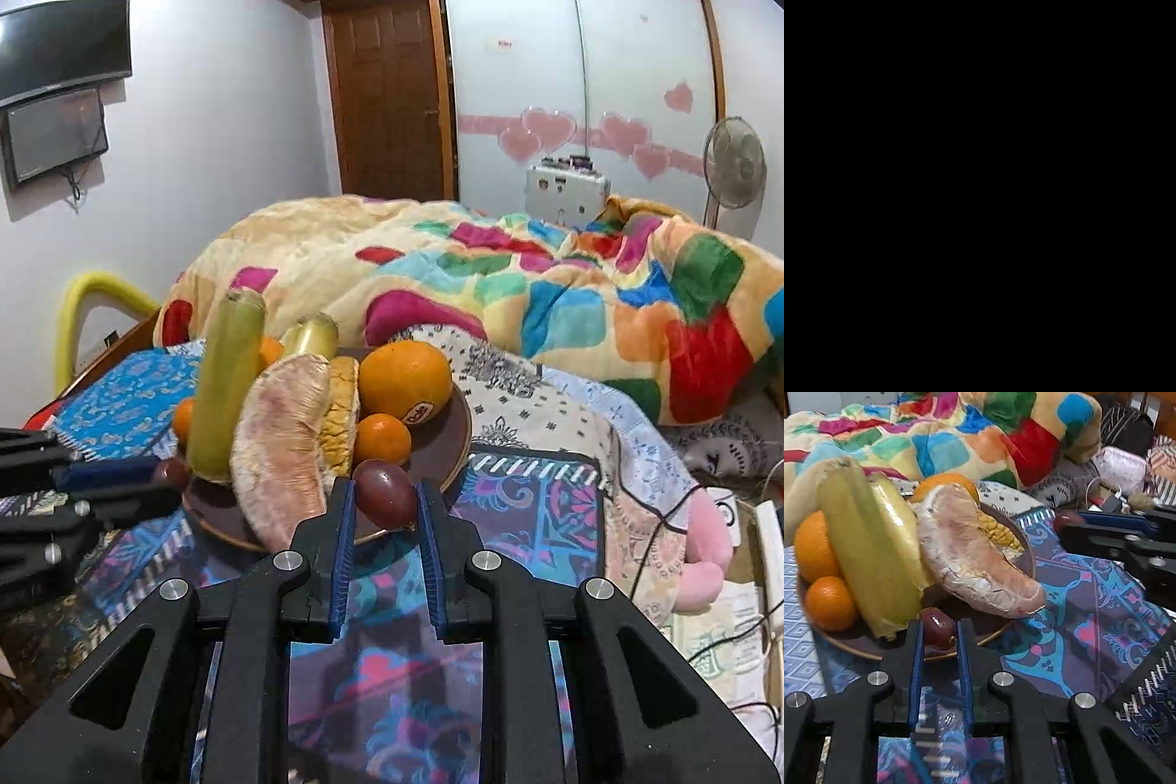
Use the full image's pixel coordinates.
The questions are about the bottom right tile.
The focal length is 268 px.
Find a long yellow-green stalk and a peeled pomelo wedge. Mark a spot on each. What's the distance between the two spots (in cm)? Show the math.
Long yellow-green stalk: at (871, 554), depth ≈ 14.5 cm
Peeled pomelo wedge: at (975, 562), depth ≈ 15.6 cm
Gap in the image plane ≈ 5.9 cm
Depth gap = 15.6 - 14.5 = 1.1 cm
Straight-line distance = √(gap in the image plane² + depth gap²) = √(5.9² + 1.1²) = 6.0 cm
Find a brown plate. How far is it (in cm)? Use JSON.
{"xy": [1028, 563], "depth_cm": 20.5}
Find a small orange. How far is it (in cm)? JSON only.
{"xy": [830, 603], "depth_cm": 15.1}
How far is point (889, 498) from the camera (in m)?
0.19
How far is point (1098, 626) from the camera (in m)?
0.18
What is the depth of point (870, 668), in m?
0.16
